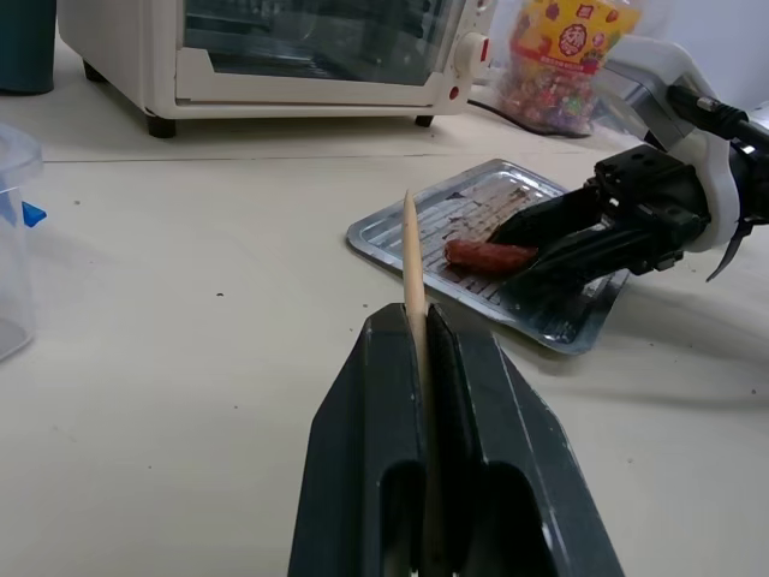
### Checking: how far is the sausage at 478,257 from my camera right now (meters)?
0.262

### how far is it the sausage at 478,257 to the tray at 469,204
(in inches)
3.8

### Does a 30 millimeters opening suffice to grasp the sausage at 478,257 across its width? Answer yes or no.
Yes.

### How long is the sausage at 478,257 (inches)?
1.8

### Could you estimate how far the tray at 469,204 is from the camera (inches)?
13.7

